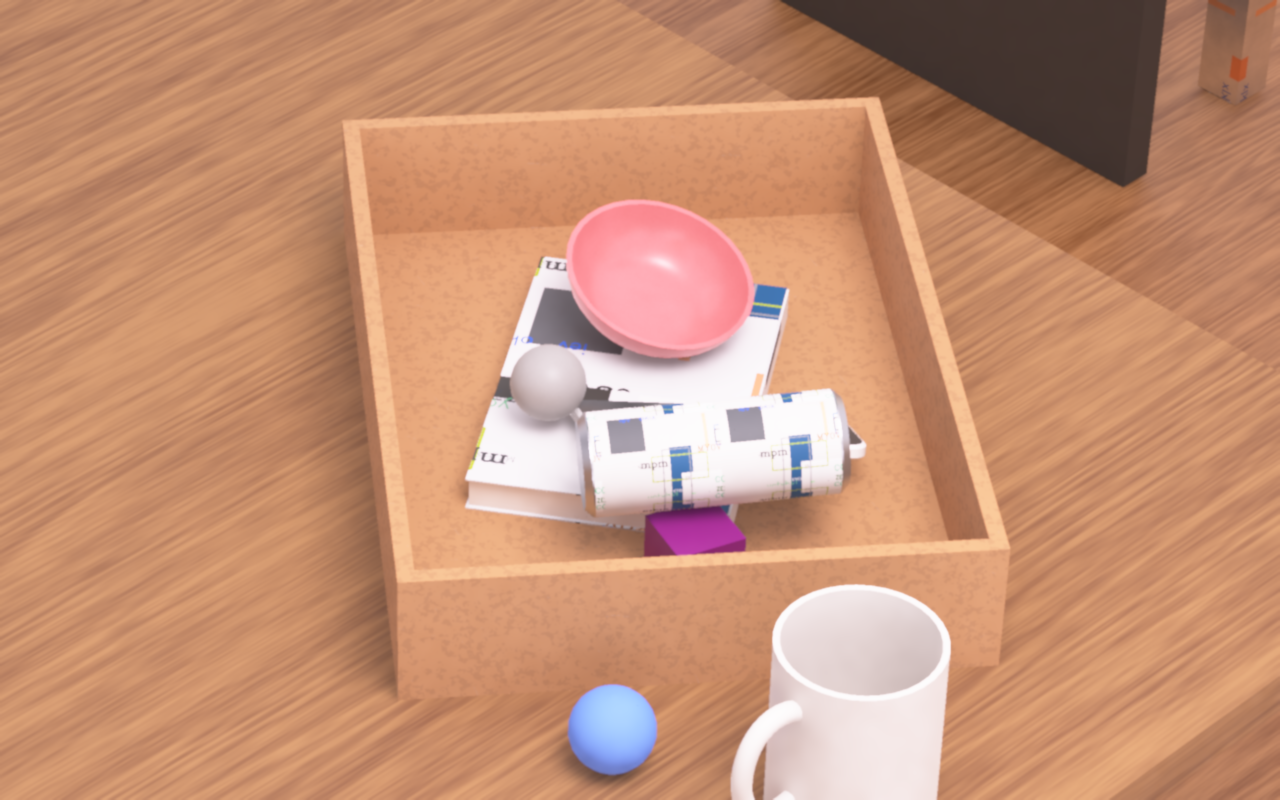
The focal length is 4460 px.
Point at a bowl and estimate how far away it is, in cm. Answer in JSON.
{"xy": [658, 278], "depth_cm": 241.5}
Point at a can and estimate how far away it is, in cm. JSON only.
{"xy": [713, 453], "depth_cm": 221.8}
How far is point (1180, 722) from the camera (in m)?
2.193
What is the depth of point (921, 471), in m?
2.342
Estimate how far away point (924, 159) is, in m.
3.765
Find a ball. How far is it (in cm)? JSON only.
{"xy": [612, 729], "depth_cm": 212.4}
